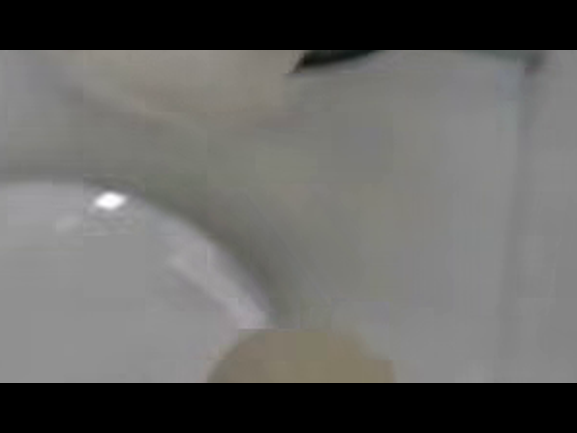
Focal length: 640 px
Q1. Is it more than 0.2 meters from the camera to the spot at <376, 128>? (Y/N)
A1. Y

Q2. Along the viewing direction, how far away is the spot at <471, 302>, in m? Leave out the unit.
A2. 0.53

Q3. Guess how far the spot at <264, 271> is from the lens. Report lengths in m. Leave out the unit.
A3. 0.46

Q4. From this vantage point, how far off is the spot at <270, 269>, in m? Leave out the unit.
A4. 0.46

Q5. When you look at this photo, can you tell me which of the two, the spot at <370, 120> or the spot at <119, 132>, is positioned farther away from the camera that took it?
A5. spot at <370, 120>

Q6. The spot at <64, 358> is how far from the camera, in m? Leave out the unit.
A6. 0.39

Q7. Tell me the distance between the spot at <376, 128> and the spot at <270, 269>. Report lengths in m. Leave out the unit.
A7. 0.14

